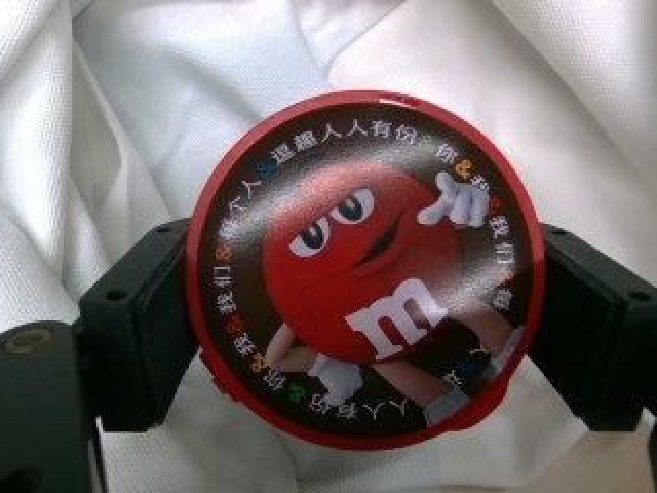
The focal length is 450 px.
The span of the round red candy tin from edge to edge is 5.6 centimetres.
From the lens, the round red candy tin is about 6.8 centimetres away.
